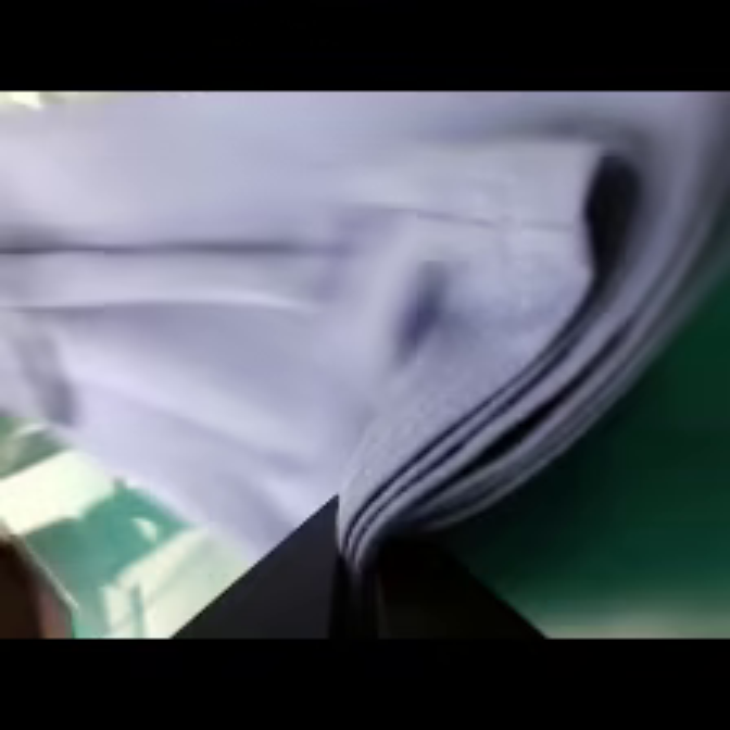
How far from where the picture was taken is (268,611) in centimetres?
11.1

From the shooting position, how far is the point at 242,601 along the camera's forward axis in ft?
0.380
